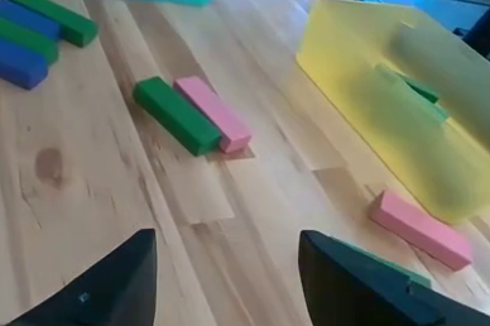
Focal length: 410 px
<question>If the blue block located at (5,60) stays put and the green block located at (162,101) is nudged so they touch, which way is the green block located at (162,101) nudged, left or right, as the camera sees it?</question>
<answer>left</answer>
<question>To get the blue block located at (5,60) farther from the gripper, should someone slide it right or left in the camera image?</question>
<answer>left</answer>
